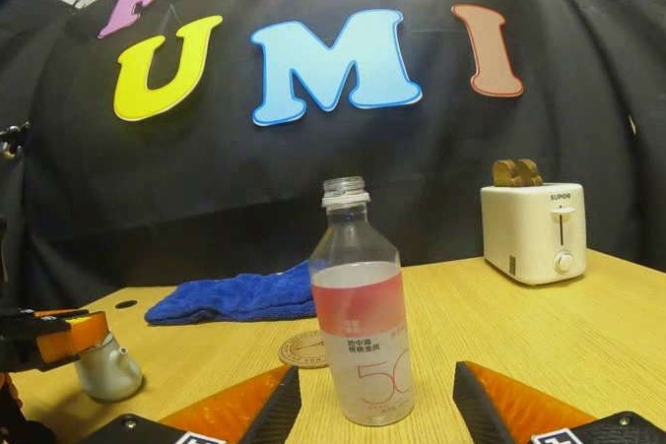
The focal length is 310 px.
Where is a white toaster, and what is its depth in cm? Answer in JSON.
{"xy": [532, 216], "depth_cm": 39.2}
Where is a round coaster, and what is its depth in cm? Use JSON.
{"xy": [304, 347], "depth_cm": 33.0}
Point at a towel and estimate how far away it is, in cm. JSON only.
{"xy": [251, 297], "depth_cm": 46.5}
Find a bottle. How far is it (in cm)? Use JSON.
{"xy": [357, 275], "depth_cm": 16.7}
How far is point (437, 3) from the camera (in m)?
0.555
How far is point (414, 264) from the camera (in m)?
0.664
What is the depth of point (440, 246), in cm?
65.9
